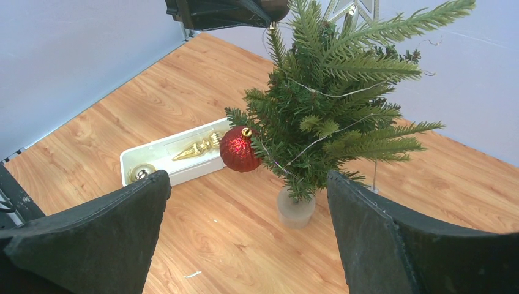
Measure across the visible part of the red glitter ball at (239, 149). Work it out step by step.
Actual span ≈ 5.5 cm
Opposite edges: (236, 126), (242, 171)
Apparent span = √((242 - 236)² + (171 - 126)²) = 45 px
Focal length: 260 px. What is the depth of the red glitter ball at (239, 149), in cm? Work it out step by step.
Depth = focal length · actual span / apparent span = 260 · 5.5 / 45 = 31.8 cm
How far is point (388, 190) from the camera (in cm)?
55.7
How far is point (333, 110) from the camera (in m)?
0.262
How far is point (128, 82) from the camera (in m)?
0.805
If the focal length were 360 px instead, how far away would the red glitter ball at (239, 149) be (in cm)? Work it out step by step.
Depth = focal length · actual span / apparent span = 360 · 5.5 / 45 = 44.0 cm
